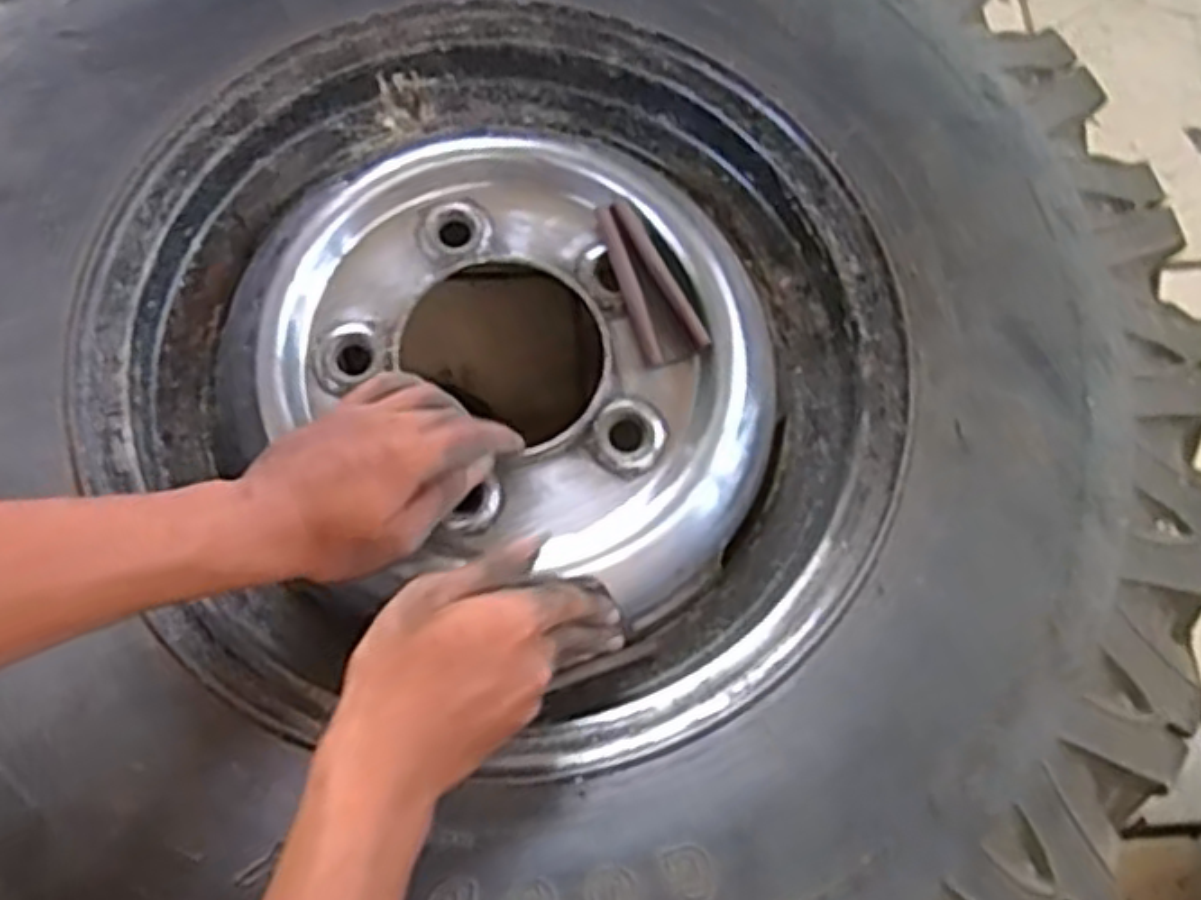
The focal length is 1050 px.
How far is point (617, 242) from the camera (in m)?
0.617
